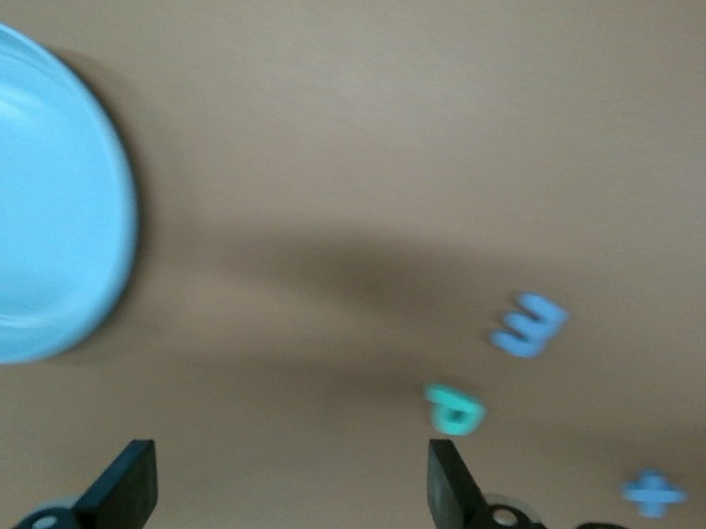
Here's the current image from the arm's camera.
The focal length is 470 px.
what in-plane offset gets the end effector aligned with the blue plate located at (34, 212) in the wrist cam view

left 16.3 centimeters, up 8.8 centimeters

What is the depth gap between the gripper fingertips and the blue plate located at (34, 212), along the approach direction only?

12.4 centimeters

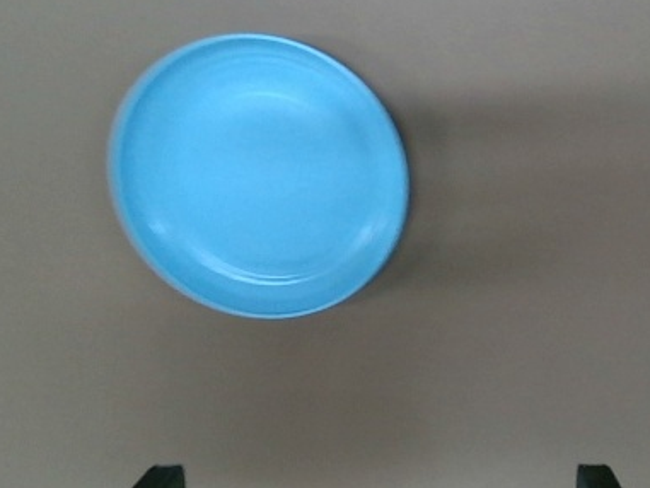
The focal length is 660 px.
what in-plane offset gets the end effector aligned with the blue plate located at (258, 169) in the wrist cam view

left 10.5 centimeters, up 7.7 centimeters

What is the depth gap between the gripper fingertips and the blue plate located at (258, 169), along the approach direction only?

30.0 centimeters

